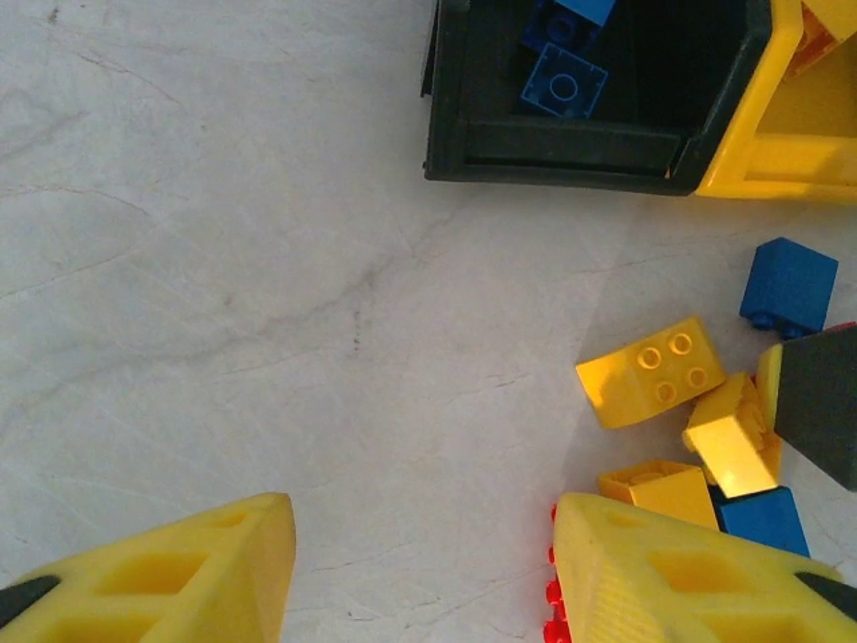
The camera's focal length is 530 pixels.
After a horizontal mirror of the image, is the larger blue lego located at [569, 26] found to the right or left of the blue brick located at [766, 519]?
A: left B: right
B
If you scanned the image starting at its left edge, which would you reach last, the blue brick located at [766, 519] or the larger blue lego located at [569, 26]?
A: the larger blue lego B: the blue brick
B
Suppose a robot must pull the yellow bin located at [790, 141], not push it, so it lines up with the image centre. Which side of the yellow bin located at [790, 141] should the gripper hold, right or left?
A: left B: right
A
